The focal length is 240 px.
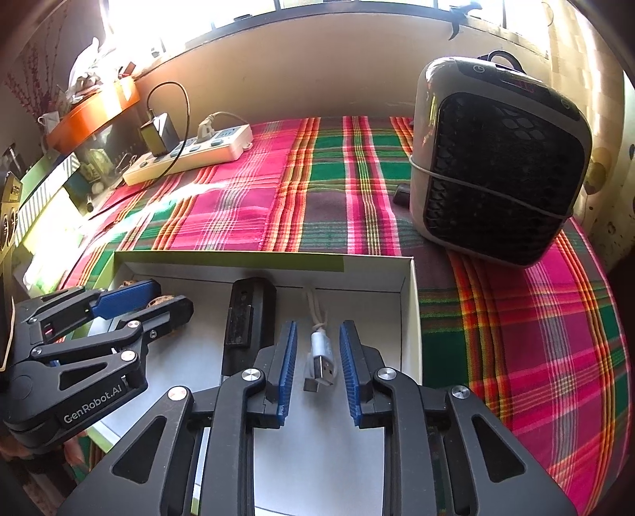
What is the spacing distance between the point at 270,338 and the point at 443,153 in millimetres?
141

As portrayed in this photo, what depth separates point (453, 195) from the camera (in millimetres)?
124

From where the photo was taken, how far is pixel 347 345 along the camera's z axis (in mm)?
96

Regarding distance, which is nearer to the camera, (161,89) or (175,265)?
(175,265)

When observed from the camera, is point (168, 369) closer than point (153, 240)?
Yes

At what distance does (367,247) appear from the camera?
0.580ft

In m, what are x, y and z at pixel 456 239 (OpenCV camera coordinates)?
(0.094, -0.018, 0.144)

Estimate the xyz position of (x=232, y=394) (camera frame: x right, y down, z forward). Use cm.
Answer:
(-2.6, 4.1, 6.6)

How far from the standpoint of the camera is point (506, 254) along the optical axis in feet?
0.421

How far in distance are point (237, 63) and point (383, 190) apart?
15.87 inches

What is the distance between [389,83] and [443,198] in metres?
0.354

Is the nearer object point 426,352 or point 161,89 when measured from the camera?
point 426,352

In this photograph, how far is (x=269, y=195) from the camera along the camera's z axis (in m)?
0.232

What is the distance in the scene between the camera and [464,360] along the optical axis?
0.384 ft

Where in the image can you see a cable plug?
[320, 367]

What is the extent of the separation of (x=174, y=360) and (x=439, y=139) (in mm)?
212

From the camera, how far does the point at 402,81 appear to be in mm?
321

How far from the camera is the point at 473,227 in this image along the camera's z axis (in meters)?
0.130
